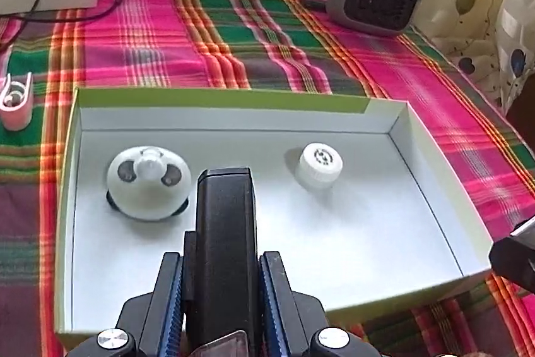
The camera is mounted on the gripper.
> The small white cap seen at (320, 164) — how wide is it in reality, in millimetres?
Probably around 28 mm.
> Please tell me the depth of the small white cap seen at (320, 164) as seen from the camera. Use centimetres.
Estimated at 23.4 cm.
